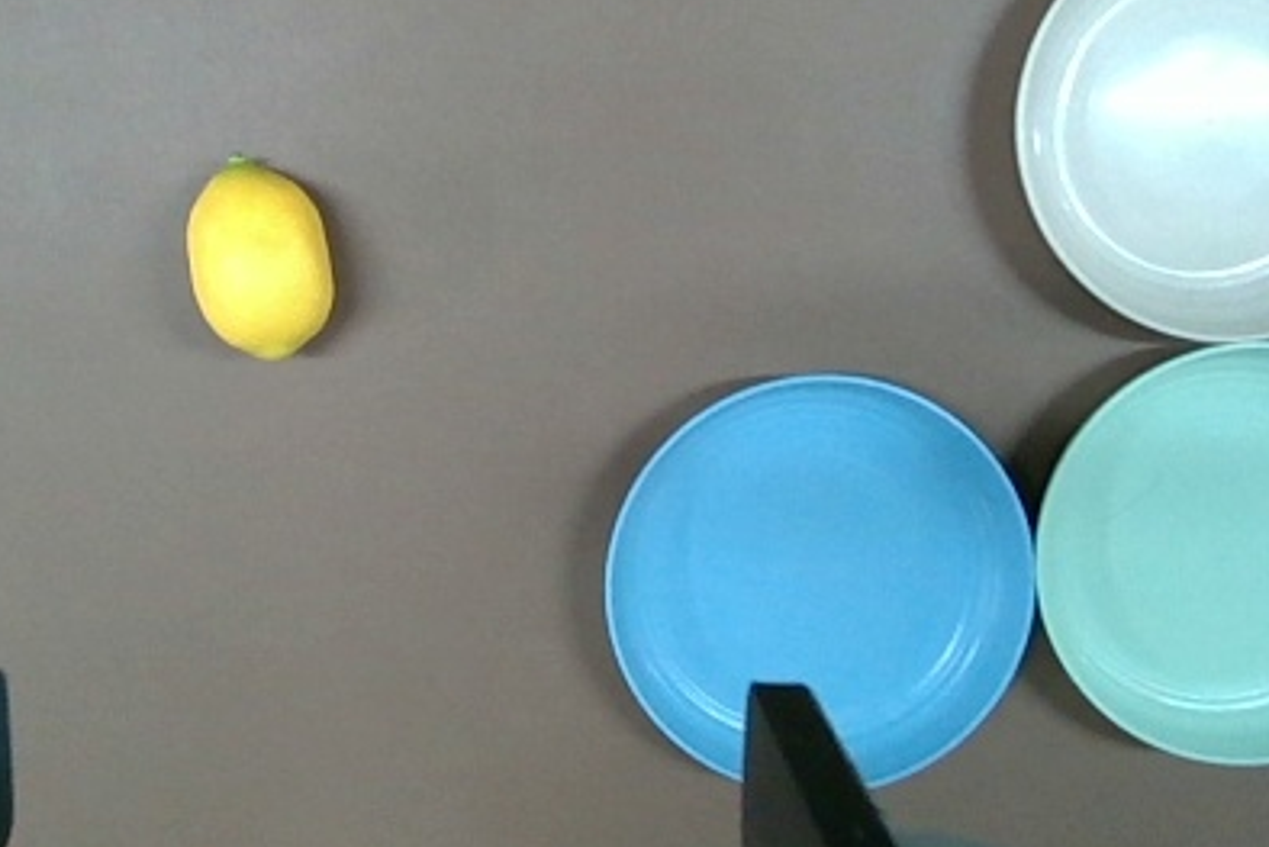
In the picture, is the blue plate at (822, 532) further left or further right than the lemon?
Right.
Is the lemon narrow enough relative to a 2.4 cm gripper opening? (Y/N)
N.
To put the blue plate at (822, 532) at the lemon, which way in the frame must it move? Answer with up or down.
Up.
